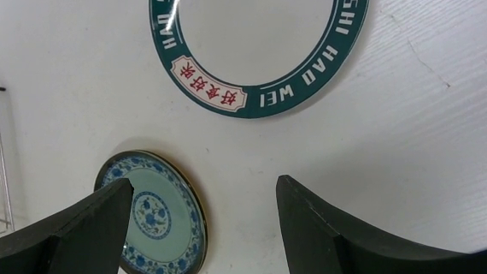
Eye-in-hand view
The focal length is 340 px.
From the end effector fingertips to the small teal patterned plate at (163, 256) it is 24.1 cm.
